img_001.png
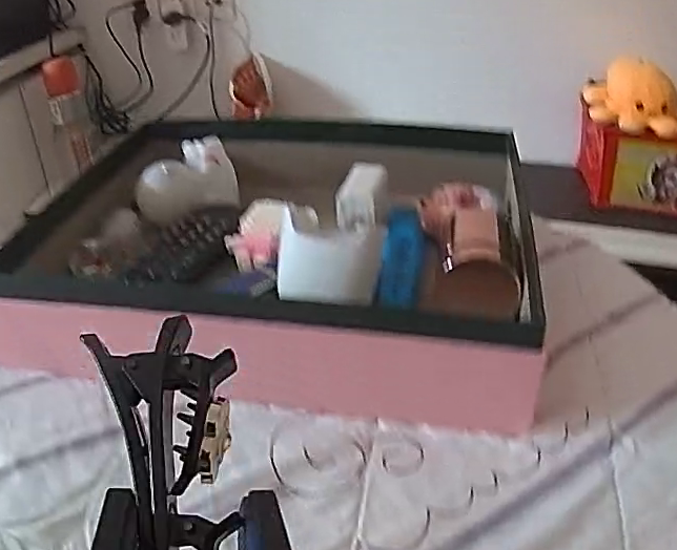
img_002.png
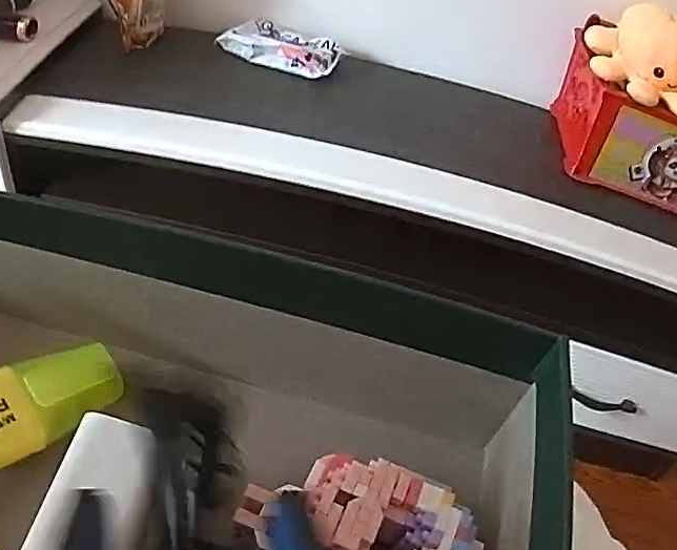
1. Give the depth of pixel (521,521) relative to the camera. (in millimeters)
147 mm
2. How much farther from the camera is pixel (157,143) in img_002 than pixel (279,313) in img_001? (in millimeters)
532 mm
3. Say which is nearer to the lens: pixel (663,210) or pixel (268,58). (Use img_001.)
pixel (663,210)
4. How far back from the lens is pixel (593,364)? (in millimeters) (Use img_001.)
312 mm
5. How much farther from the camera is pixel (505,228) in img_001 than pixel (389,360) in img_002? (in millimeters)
171 mm
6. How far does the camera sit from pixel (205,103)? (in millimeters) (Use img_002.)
879 mm
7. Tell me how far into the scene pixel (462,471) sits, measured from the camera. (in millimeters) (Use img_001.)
257 mm
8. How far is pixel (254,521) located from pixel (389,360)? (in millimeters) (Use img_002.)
57 mm
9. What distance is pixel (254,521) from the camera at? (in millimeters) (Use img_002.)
150 mm
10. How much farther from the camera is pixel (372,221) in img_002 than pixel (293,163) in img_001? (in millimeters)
384 mm
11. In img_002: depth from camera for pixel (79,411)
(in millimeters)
167 mm
